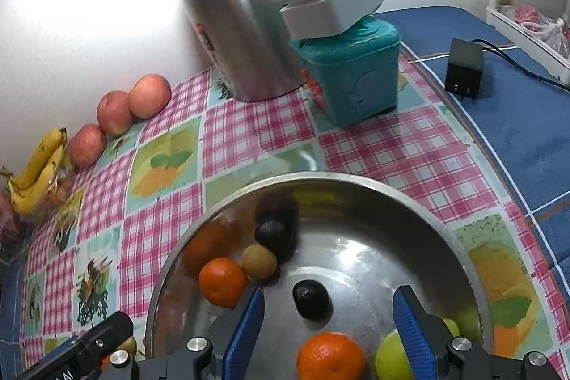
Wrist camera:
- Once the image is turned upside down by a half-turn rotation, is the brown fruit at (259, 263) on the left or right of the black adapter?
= right
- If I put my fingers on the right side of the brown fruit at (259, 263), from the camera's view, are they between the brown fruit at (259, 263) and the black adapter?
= yes
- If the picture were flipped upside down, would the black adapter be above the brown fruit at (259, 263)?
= no
